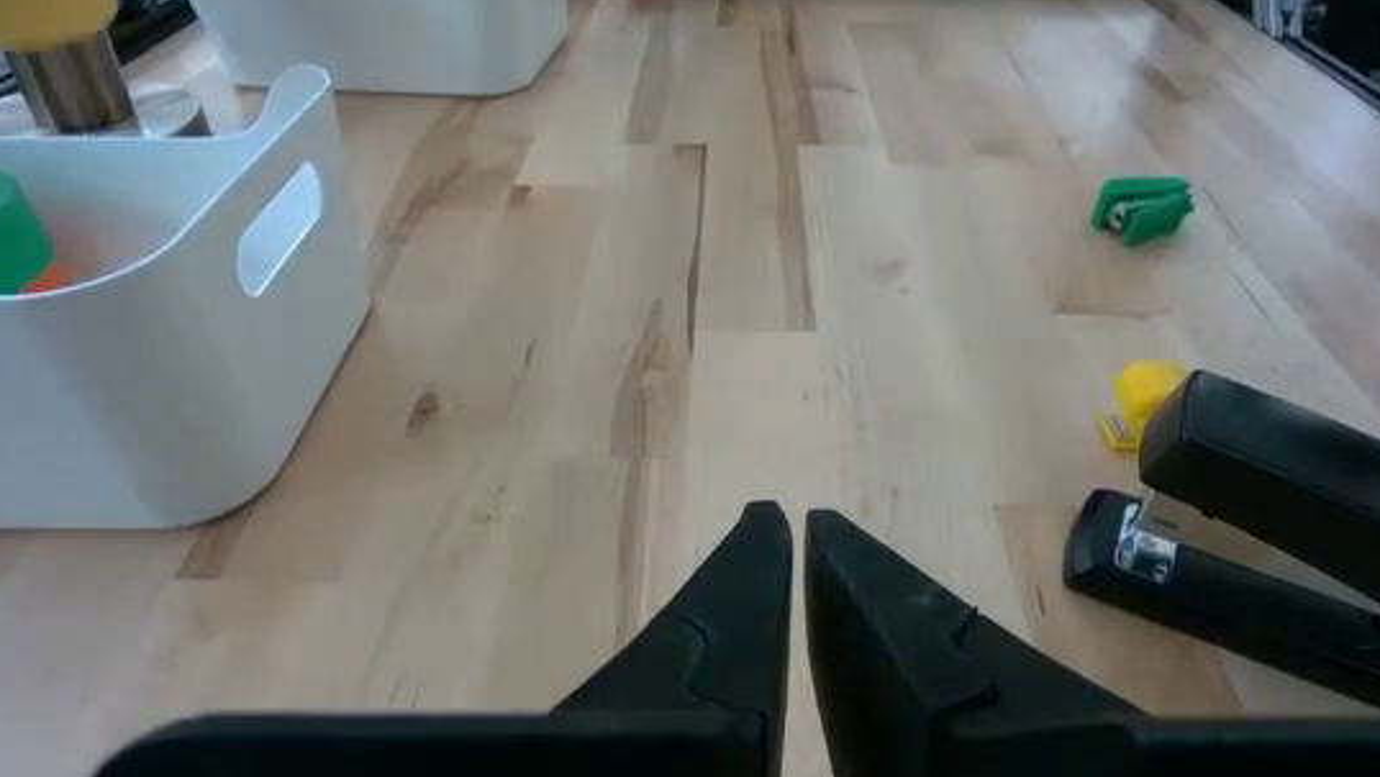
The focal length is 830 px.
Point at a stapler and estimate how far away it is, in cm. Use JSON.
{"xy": [1258, 467], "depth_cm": 17.5}
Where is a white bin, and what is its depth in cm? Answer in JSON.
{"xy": [106, 401], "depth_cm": 19.0}
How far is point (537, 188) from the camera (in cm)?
37.9
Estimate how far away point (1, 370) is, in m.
0.181
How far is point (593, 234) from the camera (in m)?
0.347
